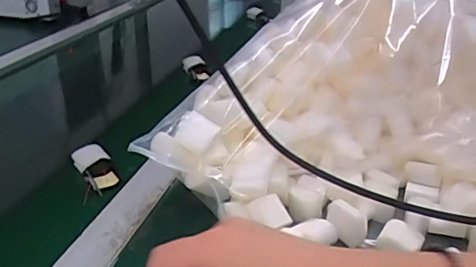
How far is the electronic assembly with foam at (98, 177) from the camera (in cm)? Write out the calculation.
Edges: (80, 147), (102, 195)
Actual size ~ 6.4 cm
Size in pixels = sqrt((102 - 80)**2 + (195 - 147)**2) = 53 px
Focal length ~ 500 px
Distance = focal length * actual size / size in pixels = 500 * 6.4 / 53 = 60.4 cm
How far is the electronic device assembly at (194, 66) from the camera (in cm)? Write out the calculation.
Edges: (191, 55), (199, 81)
Actual size ~ 5.2 cm
Size in pixels = sqrt((199 - 191)**2 + (81 - 55)**2) = 27 px
Distance = focal length * actual size / size in pixels = 500 * 5.2 / 27 = 96.3 cm
